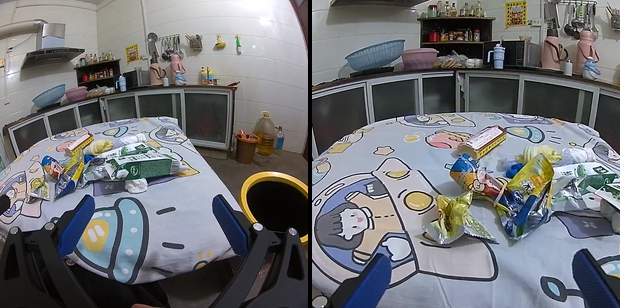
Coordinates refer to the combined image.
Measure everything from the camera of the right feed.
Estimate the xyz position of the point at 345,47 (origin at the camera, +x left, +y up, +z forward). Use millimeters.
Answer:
(1131, 1042, 1754)

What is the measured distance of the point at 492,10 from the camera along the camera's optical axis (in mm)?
2194

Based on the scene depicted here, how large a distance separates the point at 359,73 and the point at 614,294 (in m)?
1.99

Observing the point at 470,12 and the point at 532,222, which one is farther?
the point at 470,12

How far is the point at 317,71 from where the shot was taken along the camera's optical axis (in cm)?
162.4

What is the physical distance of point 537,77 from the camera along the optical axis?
60.70 inches

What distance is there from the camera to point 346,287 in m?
0.07

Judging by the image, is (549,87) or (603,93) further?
(549,87)

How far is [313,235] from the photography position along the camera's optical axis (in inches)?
9.95

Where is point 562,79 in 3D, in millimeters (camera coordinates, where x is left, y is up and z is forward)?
(-647, 538, 1416)

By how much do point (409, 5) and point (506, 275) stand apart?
8.563 feet

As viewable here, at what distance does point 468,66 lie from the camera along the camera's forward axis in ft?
7.08

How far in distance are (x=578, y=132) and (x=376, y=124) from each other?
2.287 feet

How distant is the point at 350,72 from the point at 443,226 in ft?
6.59

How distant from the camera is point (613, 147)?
51.25 inches

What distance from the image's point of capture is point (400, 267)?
0.21 m

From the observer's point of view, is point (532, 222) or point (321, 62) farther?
point (321, 62)
